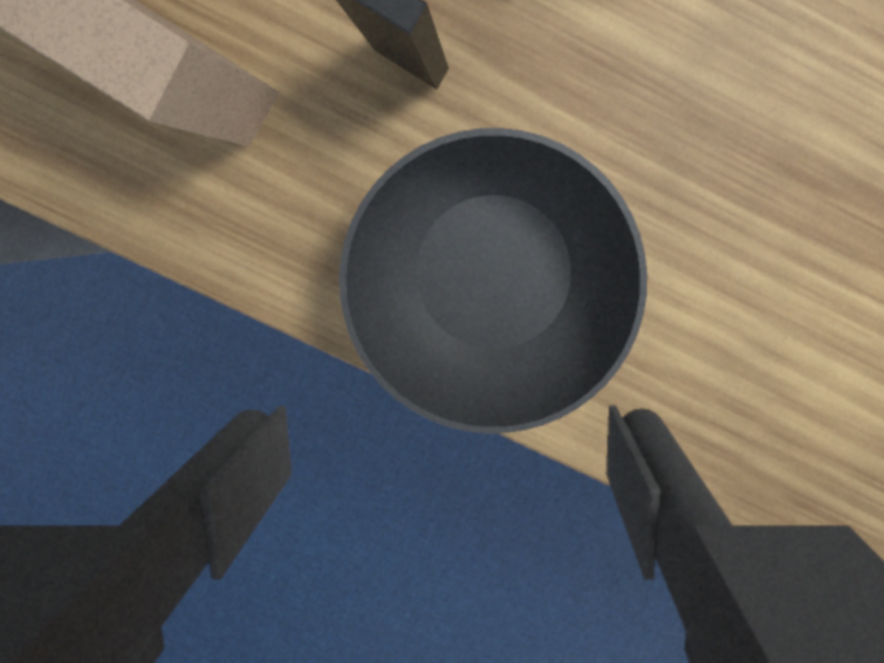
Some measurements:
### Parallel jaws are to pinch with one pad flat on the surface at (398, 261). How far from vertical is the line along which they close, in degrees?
45

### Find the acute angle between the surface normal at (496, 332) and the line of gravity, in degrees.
0

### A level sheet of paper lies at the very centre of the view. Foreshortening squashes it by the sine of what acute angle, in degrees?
76

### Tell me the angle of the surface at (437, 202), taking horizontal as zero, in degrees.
42

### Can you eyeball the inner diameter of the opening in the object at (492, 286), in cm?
12.3

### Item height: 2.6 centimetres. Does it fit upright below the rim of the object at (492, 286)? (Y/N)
Y

